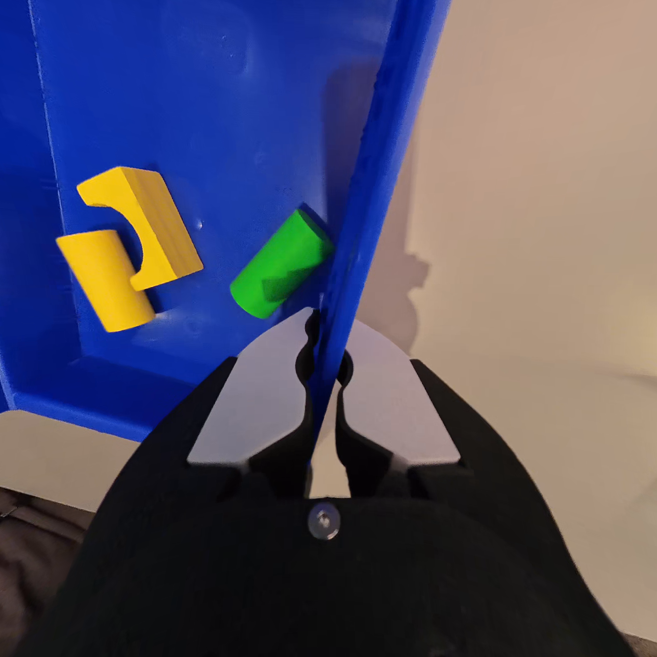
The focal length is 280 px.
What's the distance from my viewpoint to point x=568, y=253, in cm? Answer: 16.3 cm.
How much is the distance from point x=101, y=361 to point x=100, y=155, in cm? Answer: 15.1 cm.
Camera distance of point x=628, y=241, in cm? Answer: 15.7 cm.
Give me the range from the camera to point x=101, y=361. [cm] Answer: 22.4 cm.
